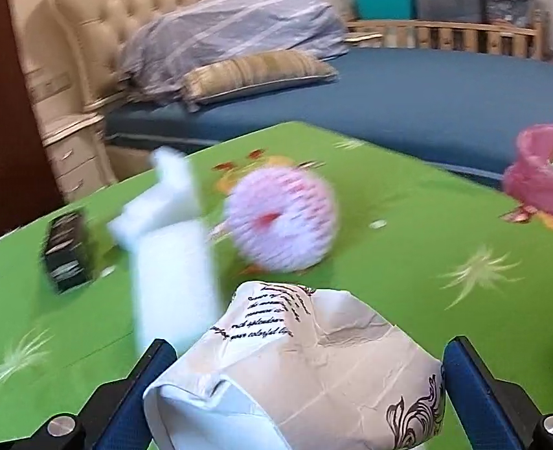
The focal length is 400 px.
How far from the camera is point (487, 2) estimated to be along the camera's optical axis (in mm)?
2449

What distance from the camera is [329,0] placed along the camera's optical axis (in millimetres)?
3015

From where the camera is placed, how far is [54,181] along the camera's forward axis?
761 millimetres

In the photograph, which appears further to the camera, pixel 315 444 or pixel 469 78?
pixel 469 78

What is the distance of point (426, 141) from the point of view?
856mm

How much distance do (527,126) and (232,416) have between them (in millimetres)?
1054

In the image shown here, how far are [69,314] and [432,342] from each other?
0.274m

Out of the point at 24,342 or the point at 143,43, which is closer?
the point at 24,342

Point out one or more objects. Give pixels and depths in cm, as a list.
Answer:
- crumpled paper cup [302,397]: 7.9 cm

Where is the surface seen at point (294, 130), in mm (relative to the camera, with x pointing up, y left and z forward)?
(141, -25, 582)

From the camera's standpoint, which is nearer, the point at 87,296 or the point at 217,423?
the point at 217,423

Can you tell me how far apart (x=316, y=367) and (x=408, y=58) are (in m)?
2.010

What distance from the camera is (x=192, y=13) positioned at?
5.371ft

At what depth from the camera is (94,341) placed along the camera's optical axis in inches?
10.32

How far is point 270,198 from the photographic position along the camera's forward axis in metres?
0.275

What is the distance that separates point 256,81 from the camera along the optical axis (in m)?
1.364

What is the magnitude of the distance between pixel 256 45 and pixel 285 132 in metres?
1.397

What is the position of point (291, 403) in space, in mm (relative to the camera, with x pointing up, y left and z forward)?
(-37, -2, 76)
